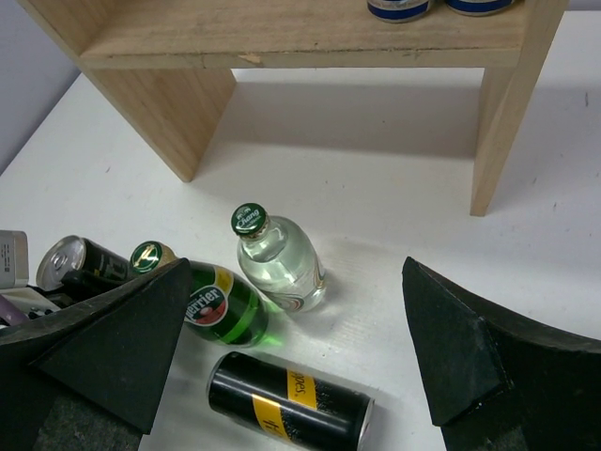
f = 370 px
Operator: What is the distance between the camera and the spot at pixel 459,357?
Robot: 92 millimeters.
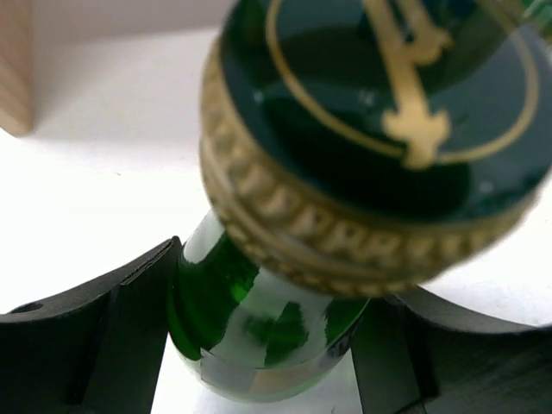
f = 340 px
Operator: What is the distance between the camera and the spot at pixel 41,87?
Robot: 252 millimeters.
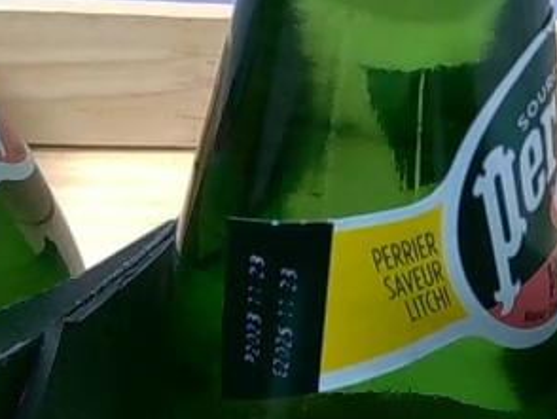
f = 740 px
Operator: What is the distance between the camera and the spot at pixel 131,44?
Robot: 261 millimeters.
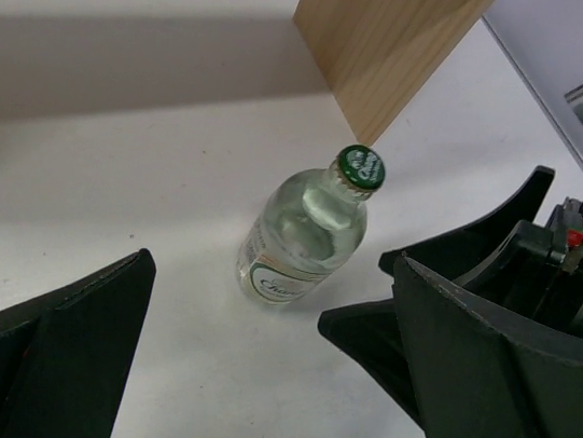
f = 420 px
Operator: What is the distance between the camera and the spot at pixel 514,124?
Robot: 581 millimeters.
